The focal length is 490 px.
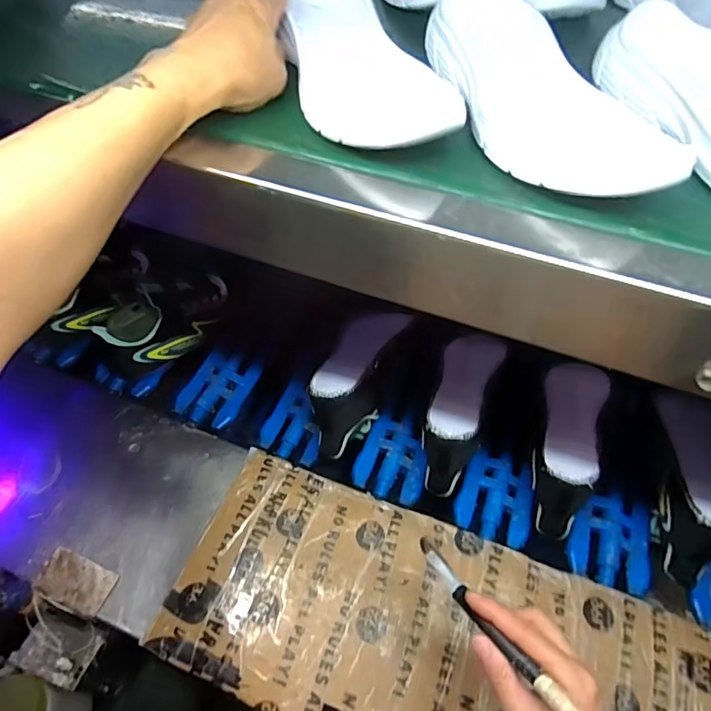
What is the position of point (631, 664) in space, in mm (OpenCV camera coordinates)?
(280, 315, 502)

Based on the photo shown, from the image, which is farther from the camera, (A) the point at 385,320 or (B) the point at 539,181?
(A) the point at 385,320

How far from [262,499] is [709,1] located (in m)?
0.691

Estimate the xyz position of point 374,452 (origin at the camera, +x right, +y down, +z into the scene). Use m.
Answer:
(0.025, 0.134, 0.673)

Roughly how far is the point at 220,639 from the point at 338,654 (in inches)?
4.89

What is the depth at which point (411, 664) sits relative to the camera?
1.619ft

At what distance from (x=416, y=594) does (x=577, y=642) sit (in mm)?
171

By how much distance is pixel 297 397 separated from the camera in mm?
724

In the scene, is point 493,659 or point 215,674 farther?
point 215,674

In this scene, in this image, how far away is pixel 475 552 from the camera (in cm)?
56.0

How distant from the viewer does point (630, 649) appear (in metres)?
0.510

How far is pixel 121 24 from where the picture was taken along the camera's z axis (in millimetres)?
493

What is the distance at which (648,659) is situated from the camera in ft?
1.652

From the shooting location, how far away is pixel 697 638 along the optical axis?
0.521m

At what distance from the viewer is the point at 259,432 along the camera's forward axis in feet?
2.252

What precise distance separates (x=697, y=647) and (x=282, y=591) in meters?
0.439

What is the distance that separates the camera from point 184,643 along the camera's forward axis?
19.75 inches

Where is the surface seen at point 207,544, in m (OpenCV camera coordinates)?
(-0.172, 0.219, 0.556)

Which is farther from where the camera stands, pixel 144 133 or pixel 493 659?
pixel 493 659

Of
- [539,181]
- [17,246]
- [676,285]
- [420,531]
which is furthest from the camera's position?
[420,531]

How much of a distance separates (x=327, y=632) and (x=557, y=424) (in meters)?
0.363

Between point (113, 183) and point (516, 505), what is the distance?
0.578 metres

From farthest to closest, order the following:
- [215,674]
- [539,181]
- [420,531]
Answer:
[420,531] → [215,674] → [539,181]
